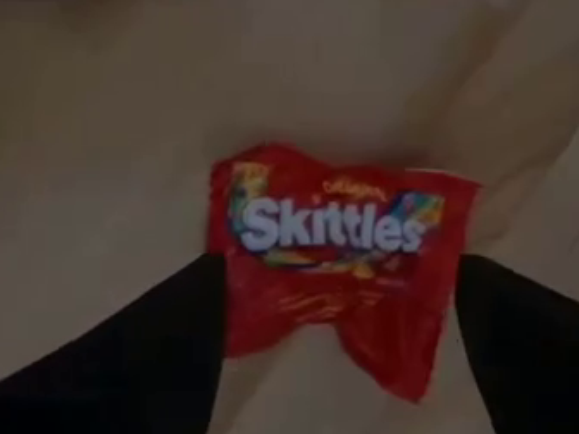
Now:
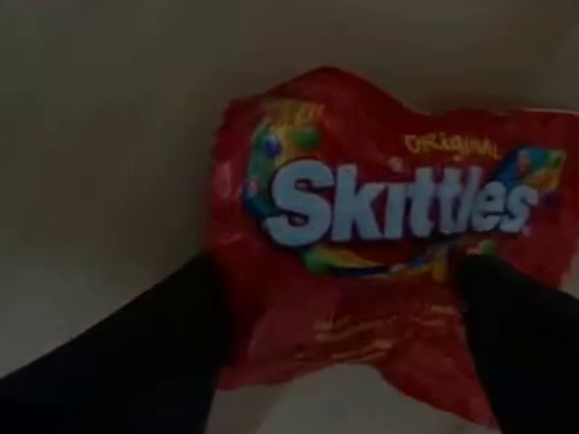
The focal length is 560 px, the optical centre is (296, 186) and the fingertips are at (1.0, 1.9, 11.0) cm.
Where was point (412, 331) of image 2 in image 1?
[355, 301]
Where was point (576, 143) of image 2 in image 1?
[450, 192]
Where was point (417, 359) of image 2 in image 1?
[361, 322]
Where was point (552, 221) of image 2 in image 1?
[439, 246]
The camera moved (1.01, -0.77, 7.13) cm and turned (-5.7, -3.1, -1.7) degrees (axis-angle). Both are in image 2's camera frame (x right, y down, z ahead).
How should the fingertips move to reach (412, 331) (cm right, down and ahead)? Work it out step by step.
Same point in image 1: (355, 301)
Lens distortion: small
With the camera's turn undone = (355, 301) rotated by (5.7, 3.1, 1.7) degrees = (382, 247)
Parallax in y = 247 - 331 = -84 px
Pixels from centre = 247 - 186 = 61 px
Depth = (focal length · move down - pixels from centre · move ahead) / parallax = (560 · (-0.77) - 61 · 7.13) / (-84) = (-431.2 - 434.93) / (-84) = -866.13 / (-84) = 10.3 cm
Right of the camera = (x - centre x) · depth / focal length = (412 - 296) · 10.3 / 560 = 2.1 cm
Down from the camera = (y - centre y) · depth / focal length = (331 - 186) · 10.3 / 560 = 2.7 cm
Offset = (right, down, depth) - fingertips = (2.1, 2.7, 10.3) - (1.0, 1.9, 11.0) = (1.1, 0.8, -0.7) cm
Is that point where the fingertips would close? yes
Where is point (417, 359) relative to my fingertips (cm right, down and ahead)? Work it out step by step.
Same point in image 1: (361, 322)
Lens distortion: small
With the camera's turn undone = (361, 322) rotated by (5.7, 3.1, 1.7) degrees = (387, 267)
Parallax in y = 267 - 359 = -92 px
Pixels from centre = 267 - 186 = 81 px
Depth = (focal length · move down - pixels from centre · move ahead) / parallax = (560 · (-0.77) - 81 · 7.13) / (-92) = (-431.2 - 577.53) / (-92) = -1008.73 / (-92) = 11.0 cm
Right of the camera = (x - centre x) · depth / focal length = (417 - 296) · 11.0 / 560 = 2.4 cm
Down from the camera = (y - centre y) · depth / focal length = (359 - 186) · 11.0 / 560 = 3.4 cm
Offset = (right, down, depth) - fingertips = (2.4, 3.4, 11.0) - (1.0, 1.9, 11.0) = (1.4, 1.5, 0.0) cm
Is that point where the fingertips would close? maybe
